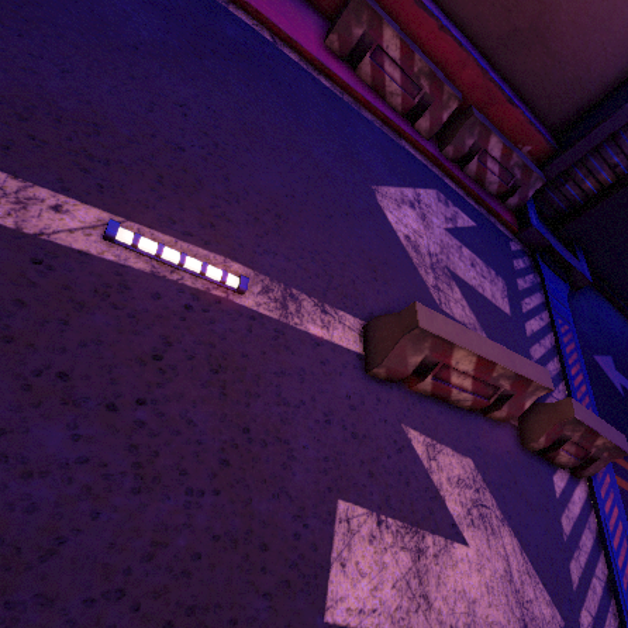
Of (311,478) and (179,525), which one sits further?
(311,478)

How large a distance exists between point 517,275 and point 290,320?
241 inches

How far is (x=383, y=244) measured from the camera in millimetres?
6253

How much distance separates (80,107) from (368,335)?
11.0 feet

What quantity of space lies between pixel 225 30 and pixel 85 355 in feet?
17.1

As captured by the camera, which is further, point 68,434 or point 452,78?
point 452,78

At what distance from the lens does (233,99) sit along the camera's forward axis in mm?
5810

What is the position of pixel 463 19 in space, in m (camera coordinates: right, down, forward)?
(2.92, -5.60, 8.93)

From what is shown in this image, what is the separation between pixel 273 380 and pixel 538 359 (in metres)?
5.52

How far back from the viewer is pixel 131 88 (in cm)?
485

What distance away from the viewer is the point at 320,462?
3828 millimetres

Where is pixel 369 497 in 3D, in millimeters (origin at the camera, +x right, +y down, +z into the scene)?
(515, 1679, 3929)

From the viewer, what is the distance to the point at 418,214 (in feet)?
24.2

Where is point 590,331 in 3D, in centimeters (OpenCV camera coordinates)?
(646, 42, 989)

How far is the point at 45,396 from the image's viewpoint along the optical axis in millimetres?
2945

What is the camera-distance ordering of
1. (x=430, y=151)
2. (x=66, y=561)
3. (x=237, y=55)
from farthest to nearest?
1. (x=430, y=151)
2. (x=237, y=55)
3. (x=66, y=561)

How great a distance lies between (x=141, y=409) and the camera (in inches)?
127

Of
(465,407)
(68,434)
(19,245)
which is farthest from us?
(465,407)

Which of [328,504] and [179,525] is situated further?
[328,504]

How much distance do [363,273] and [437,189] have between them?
365cm

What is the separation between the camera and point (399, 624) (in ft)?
11.3

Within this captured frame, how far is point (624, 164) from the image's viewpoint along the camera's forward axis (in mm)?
9861

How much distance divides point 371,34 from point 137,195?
5675 millimetres
